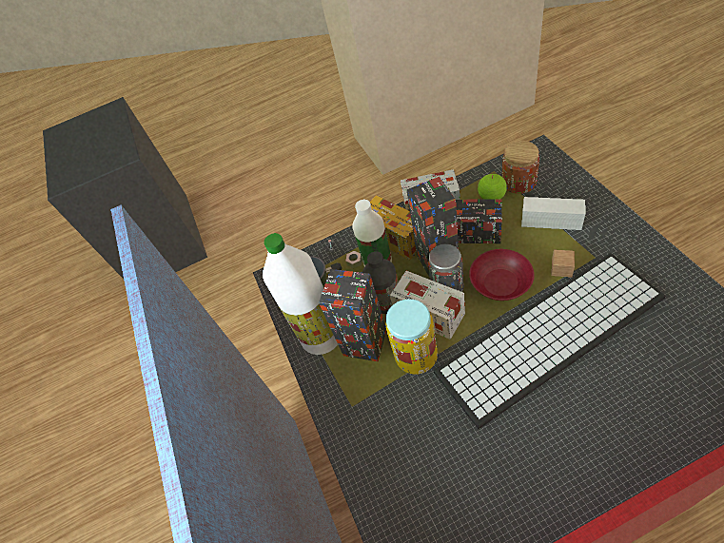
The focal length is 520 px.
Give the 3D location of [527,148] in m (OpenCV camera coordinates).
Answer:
(0.361, -0.267, 1.130)

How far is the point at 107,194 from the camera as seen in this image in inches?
76.27

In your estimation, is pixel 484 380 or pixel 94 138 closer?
pixel 484 380

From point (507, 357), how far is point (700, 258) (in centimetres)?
139.7

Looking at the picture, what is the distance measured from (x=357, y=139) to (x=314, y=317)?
186.7 cm

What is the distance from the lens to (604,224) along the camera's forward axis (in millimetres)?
1096

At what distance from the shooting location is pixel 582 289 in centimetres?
99.8

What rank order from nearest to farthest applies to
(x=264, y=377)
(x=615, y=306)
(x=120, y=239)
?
(x=120, y=239) → (x=615, y=306) → (x=264, y=377)

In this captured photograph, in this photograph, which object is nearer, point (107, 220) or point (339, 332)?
point (339, 332)

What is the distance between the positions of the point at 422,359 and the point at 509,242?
1.160 feet

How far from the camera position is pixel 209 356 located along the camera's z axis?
1.061m

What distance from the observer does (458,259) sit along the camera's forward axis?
0.976 metres

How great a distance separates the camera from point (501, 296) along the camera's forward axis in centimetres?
103.5

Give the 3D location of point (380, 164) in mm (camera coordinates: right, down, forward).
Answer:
(85, -505, 2430)

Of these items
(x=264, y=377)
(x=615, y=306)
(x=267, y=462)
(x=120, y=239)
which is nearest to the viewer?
(x=120, y=239)

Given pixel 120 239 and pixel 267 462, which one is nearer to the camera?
pixel 120 239

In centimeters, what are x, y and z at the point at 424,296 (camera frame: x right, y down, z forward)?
(11.9, 4.7, 98.3)

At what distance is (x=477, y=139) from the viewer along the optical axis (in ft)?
8.226

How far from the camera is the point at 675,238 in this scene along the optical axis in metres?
1.989

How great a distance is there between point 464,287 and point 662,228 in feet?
4.486

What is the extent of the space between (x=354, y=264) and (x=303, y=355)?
0.231 metres

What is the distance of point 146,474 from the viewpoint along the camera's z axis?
1.822 metres

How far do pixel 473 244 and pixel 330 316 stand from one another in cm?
39.8
